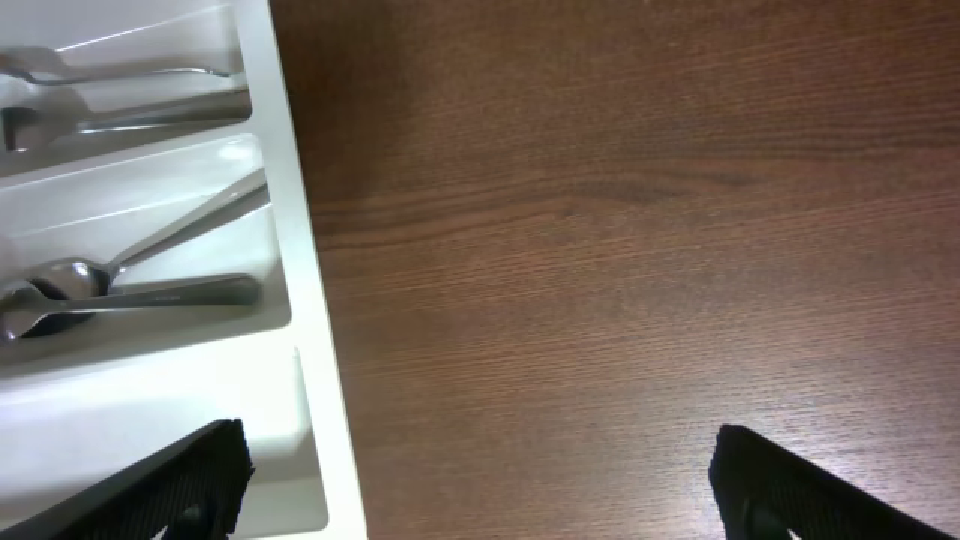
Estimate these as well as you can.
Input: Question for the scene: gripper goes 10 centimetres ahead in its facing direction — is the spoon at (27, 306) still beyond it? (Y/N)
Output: Y.
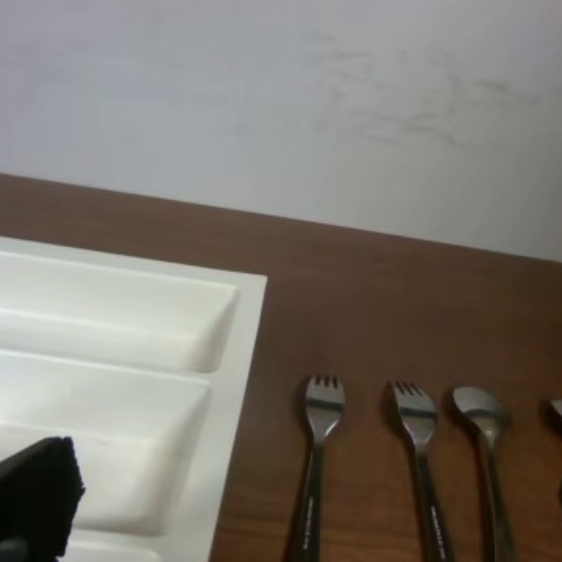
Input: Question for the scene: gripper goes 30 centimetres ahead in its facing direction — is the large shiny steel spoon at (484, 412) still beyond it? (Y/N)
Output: N.
